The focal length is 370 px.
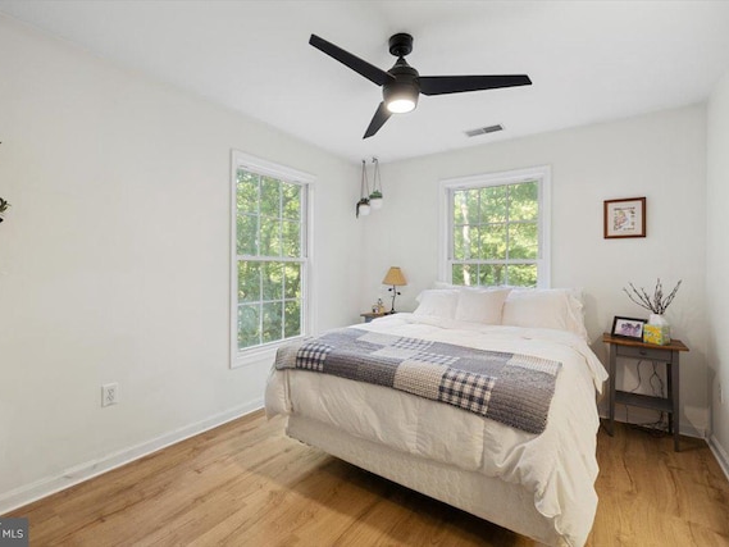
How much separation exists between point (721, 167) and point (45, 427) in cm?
439

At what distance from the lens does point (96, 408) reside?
2182mm

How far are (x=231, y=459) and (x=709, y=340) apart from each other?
348 centimetres

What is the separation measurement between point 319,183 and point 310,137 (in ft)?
1.62

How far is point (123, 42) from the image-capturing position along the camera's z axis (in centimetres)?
209

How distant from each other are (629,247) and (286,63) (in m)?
3.00

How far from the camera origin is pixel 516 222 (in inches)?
147

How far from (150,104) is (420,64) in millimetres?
1798

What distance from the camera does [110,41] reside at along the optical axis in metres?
2.07

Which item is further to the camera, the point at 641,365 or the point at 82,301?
the point at 641,365

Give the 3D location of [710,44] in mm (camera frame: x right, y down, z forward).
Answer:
(1932, -1284, 2175)

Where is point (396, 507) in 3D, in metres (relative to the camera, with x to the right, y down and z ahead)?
(0.16, 1.20, 1.93)

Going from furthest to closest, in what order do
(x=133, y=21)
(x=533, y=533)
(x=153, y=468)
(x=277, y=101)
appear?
(x=277, y=101), (x=153, y=468), (x=133, y=21), (x=533, y=533)

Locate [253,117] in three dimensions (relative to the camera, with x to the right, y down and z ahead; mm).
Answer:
(-947, -1322, 3128)

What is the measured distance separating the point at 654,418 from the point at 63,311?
4.22m

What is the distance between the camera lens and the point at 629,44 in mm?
2160

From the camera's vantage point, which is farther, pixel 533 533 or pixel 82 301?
pixel 82 301

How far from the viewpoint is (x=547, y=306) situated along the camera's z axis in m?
2.99

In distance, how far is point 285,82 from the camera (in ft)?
8.32

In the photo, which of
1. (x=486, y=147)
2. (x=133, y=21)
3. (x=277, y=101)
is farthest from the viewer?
(x=486, y=147)

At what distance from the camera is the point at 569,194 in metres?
3.41

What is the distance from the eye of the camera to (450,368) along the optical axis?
180 centimetres

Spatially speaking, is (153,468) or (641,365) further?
(641,365)
